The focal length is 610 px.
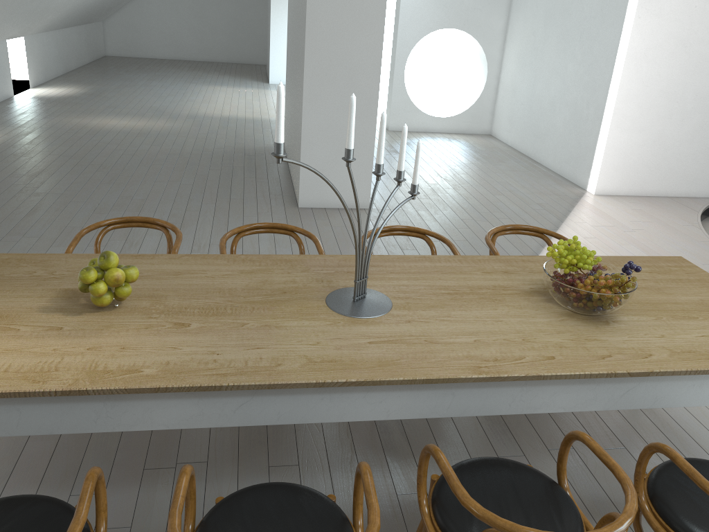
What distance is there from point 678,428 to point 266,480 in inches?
82.6

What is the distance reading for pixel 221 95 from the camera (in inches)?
475

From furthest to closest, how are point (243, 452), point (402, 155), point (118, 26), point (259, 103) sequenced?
point (118, 26)
point (259, 103)
point (243, 452)
point (402, 155)

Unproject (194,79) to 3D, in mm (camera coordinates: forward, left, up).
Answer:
(13919, 3635, 3814)

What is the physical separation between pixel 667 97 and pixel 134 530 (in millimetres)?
6860

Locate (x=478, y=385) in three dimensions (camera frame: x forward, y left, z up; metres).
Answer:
(2.05, -0.41, -0.46)

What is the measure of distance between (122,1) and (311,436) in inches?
616

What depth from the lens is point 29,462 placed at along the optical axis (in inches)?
102

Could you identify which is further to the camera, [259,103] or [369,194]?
[259,103]

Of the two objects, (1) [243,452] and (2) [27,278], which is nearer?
(2) [27,278]

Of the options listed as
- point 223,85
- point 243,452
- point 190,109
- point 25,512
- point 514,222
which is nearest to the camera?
point 25,512

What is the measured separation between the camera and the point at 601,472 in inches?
109

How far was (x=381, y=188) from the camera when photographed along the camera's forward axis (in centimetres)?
681

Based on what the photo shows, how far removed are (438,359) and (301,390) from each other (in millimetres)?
473

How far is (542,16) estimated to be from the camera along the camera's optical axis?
8.48 meters

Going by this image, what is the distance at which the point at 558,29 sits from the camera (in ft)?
26.4

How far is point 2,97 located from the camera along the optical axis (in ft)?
32.5

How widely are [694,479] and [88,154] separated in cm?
706

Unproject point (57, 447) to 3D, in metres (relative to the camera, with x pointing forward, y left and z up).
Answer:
(2.68, 1.30, -0.87)

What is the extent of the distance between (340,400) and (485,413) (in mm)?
514

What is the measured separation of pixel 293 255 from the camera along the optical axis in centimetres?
282

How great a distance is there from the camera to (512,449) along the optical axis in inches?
114

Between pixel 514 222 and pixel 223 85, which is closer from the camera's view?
pixel 514 222
